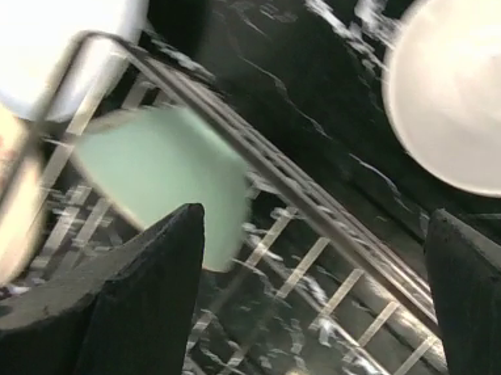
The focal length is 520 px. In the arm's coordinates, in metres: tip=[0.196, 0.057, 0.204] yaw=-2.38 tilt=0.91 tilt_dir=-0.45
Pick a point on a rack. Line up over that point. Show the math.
Rack: at (316, 350)
Where the gripper would land: (444, 174)
Error right in the image ≈ -0.090 m
Error up in the image ≈ -0.128 m
Image right, in the arm's axes = (cos(yaw), sin(yaw)) = (cos(-2.38), sin(-2.38)) = (-0.724, -0.690)
Image up, in the arm's axes = (-sin(yaw), cos(yaw)) = (0.690, -0.724)
Move = error right · image right + error up · image up = -0.090 · (-0.724, -0.690) + (-0.128) · (0.690, -0.724) = (-0.023, 0.155) m
Goal = tip + move = (0.196, 0.057) + (-0.023, 0.155) = (0.173, 0.212) m
Distance to move = √((-0.023)² + 0.155²) = 0.157 m
Lined up before moving (within 0.02 m)? 0.157 ≥ 0.02, so no
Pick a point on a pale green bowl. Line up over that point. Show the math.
Pale green bowl: at (152, 160)
Where the gripper would land: (444, 174)
Error right in the image ≈ -0.123 m
Error up in the image ≈ 0.014 m
Image right, in the arm's axes = (cos(yaw), sin(yaw)) = (cos(-2.38), sin(-2.38)) = (-0.724, -0.690)
Image up, in the arm's axes = (-sin(yaw), cos(yaw)) = (0.690, -0.724)
Move = error right · image right + error up · image up = -0.123 · (-0.724, -0.690) + 0.014 · (0.690, -0.724) = (0.099, 0.075) m
Goal = tip + move = (0.196, 0.057) + (0.099, 0.075) = (0.295, 0.132) m
Distance to move = √(0.099² + 0.075²) = 0.124 m
Lined up before moving (within 0.02 m)? 0.124 ≥ 0.02, so no
